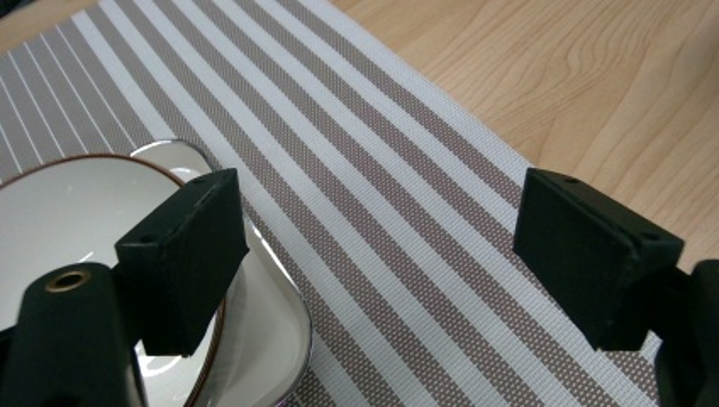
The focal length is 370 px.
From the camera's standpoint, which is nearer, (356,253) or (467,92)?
(356,253)

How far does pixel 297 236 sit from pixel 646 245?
0.501 feet

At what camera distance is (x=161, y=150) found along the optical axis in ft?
0.685

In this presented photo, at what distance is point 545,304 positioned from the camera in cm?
16.6

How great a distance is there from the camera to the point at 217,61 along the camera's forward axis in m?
0.251

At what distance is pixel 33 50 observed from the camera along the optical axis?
280 millimetres

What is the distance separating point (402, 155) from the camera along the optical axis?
205mm

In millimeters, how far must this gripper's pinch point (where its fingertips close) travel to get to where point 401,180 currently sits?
93

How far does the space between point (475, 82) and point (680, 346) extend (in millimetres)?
187

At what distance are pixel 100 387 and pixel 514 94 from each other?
8.97 inches

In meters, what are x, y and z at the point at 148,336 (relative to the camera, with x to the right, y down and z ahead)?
(-0.042, 0.026, 0.072)

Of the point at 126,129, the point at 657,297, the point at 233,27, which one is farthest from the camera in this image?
the point at 233,27

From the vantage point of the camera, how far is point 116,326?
0.055 meters

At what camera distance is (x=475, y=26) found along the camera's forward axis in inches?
9.48

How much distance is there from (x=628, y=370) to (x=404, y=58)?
201 mm

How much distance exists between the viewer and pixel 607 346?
0.073 m

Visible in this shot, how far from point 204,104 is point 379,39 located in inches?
4.80

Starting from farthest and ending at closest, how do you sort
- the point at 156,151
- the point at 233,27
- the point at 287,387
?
the point at 233,27
the point at 156,151
the point at 287,387

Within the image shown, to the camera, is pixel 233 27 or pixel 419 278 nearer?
pixel 419 278

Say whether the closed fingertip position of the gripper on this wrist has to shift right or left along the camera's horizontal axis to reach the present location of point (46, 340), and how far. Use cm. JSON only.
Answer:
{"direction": "left", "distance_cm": 5.0}

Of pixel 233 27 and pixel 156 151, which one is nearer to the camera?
pixel 156 151

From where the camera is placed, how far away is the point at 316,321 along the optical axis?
175mm

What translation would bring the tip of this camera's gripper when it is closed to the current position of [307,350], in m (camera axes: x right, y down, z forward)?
(-0.026, 0.065, 0.044)

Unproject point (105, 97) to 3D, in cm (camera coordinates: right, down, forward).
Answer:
(-17.4, -7.3, 25.1)

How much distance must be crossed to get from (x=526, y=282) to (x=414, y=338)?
5.8cm

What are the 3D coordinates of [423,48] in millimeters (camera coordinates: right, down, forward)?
(41, -100, 237)

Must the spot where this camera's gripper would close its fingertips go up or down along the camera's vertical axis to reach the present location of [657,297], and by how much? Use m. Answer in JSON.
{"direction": "down", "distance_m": 0.022}
